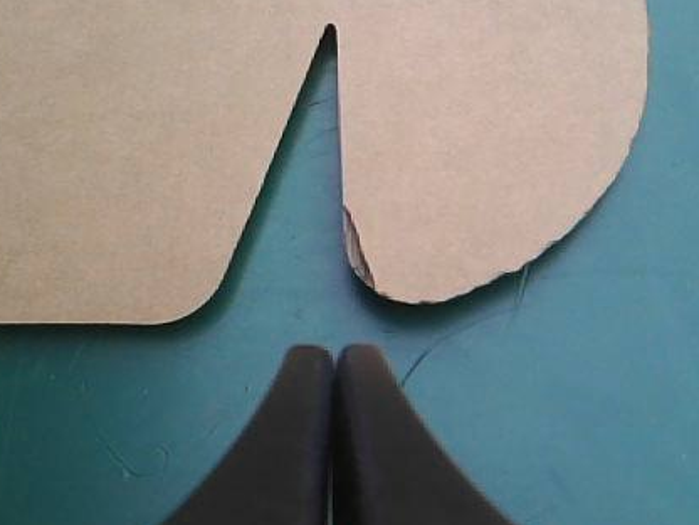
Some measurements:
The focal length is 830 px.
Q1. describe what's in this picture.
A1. a flat piece of brown cardboard with a v-shaped notch and a rounded, slightly torn edge sits over a scratched teal surface, with two dark gripper fingers at the bottom.

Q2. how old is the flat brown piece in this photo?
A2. can't tell from the photo

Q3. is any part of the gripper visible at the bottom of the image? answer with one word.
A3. yes

Q4. Tell me the distance from the camera to the narrow notch @ column 331, row 32.
A4. 0.252 m

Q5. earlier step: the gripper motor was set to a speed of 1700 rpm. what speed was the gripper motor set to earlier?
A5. it was set to 1700 rpm.

Q6. Is it more than 0.1 m from the camera to the spot at column 425, row 355? Write 1 for yes and 0 for no.
A6. 1

